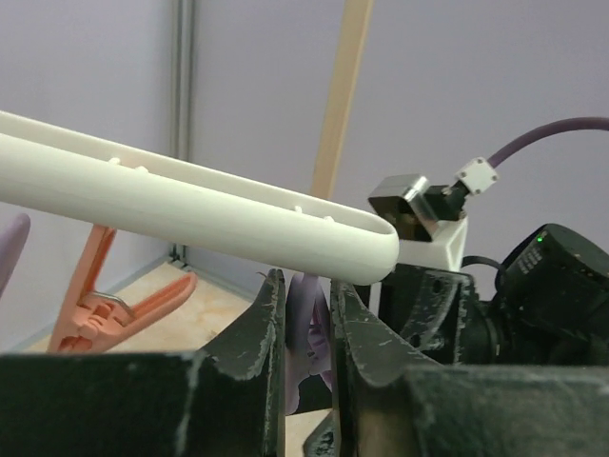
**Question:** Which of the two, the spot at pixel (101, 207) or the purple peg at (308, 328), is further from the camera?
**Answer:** purple peg at (308, 328)

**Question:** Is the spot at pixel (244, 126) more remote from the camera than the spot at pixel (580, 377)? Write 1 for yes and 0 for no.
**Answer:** 1

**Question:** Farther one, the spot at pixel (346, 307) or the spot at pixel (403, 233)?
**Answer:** spot at pixel (403, 233)

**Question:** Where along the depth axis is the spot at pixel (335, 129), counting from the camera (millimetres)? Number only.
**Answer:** 423

